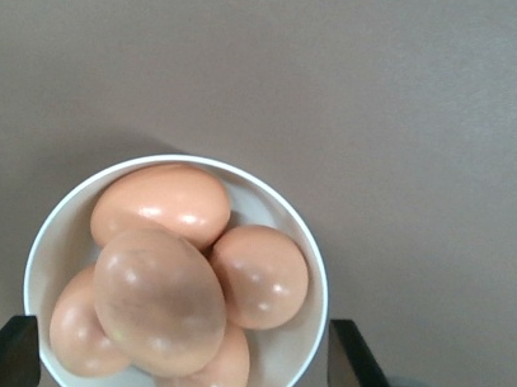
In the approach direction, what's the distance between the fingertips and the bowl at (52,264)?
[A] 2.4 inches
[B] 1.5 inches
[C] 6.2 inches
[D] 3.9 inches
B
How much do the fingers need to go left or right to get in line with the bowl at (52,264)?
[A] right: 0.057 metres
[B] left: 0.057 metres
B
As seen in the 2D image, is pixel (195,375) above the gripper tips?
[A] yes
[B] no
B
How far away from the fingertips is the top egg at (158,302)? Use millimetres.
14 millimetres
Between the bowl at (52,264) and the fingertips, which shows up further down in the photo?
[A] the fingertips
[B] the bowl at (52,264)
A
